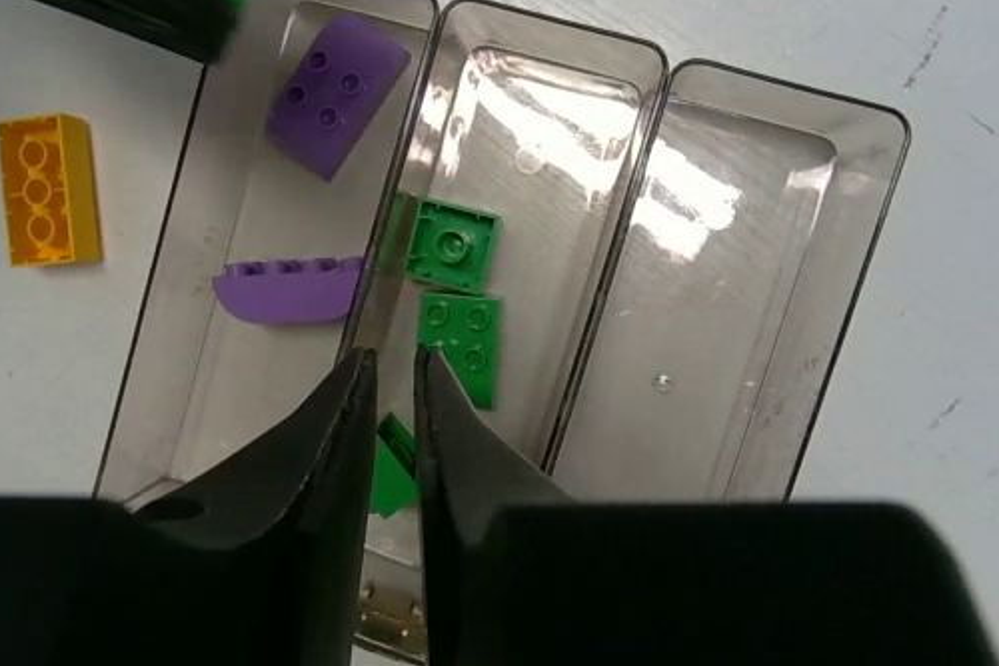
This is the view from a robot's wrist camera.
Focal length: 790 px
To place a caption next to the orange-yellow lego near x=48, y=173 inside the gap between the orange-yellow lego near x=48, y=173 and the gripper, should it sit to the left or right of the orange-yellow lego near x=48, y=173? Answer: Right
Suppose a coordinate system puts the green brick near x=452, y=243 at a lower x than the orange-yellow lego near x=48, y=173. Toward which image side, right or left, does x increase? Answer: Left
